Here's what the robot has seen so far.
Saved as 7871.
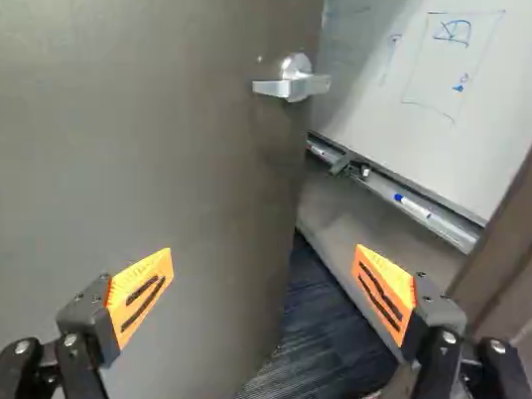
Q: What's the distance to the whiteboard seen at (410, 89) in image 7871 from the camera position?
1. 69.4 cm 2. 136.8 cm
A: 1
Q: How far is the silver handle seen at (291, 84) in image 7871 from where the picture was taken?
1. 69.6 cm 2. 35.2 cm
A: 2
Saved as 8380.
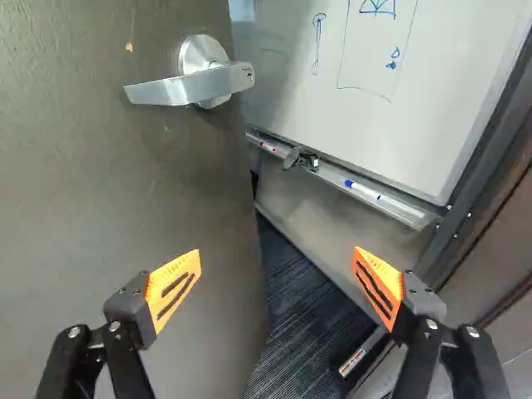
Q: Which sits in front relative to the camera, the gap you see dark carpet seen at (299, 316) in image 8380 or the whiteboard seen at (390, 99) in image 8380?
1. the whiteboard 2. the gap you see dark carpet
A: 1
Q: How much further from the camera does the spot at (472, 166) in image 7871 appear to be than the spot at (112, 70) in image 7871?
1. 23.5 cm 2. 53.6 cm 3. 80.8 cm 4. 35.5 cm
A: 4
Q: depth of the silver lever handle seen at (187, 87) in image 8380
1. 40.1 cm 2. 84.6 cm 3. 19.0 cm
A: 3
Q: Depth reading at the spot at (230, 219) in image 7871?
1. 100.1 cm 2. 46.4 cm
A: 2
